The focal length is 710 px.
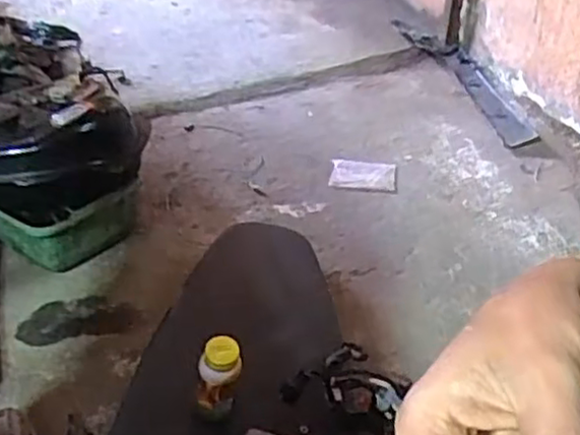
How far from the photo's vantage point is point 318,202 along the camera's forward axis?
1.484 m

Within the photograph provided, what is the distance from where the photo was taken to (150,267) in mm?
1337

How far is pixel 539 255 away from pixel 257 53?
1.034 metres

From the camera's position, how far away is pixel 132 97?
1828 millimetres

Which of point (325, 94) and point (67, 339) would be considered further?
point (325, 94)

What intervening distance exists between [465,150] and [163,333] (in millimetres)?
896

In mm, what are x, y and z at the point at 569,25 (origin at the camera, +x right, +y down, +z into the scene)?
(634, -436, 1573)

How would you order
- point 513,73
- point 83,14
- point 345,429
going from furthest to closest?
1. point 83,14
2. point 513,73
3. point 345,429

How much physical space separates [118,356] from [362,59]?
1132mm

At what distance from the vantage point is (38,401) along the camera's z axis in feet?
3.527

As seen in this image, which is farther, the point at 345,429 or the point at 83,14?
the point at 83,14

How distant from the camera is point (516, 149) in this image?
1.598 meters

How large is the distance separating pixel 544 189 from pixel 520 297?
4.230 ft

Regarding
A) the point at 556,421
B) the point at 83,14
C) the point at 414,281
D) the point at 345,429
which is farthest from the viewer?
the point at 83,14

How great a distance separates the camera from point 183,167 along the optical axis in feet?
5.236

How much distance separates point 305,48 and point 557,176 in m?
0.823

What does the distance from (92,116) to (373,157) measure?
0.634 meters

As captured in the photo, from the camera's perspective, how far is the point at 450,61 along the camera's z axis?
6.306 feet

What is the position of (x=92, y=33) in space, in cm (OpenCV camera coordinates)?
(-54.2, -51.2, 211.1)

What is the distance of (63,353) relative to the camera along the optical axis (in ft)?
3.790

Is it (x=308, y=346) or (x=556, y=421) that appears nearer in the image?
(x=556, y=421)

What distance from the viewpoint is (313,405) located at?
956mm

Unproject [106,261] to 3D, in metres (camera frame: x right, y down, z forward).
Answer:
(-0.334, 0.083, 1.356)
